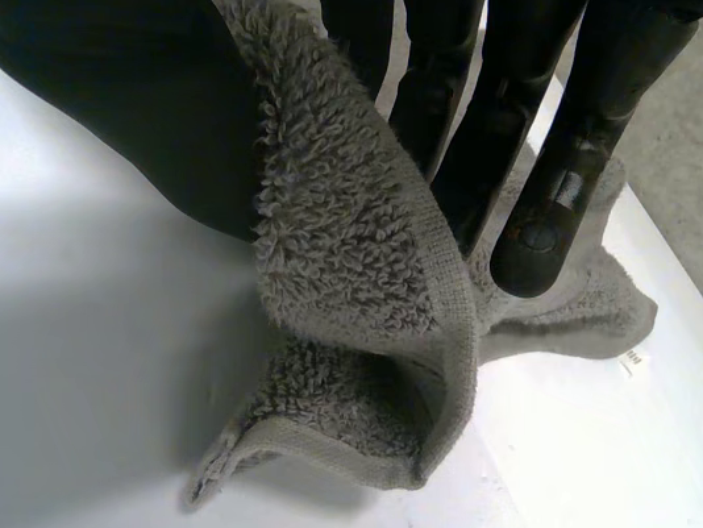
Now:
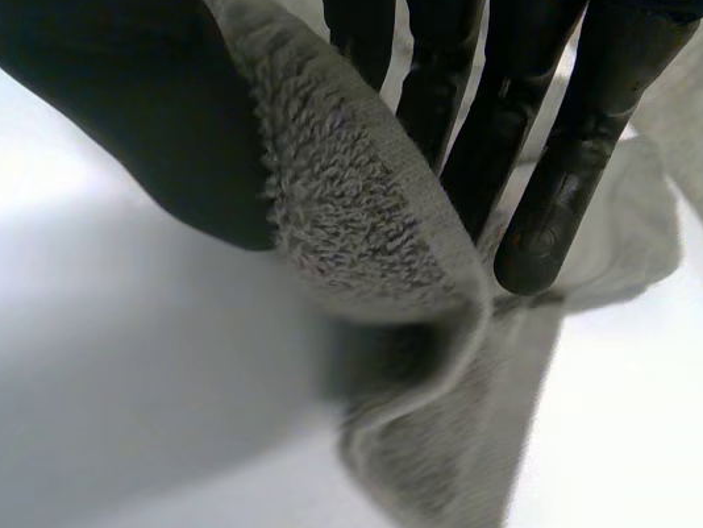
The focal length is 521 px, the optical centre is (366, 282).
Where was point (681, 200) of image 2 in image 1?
[628, 190]
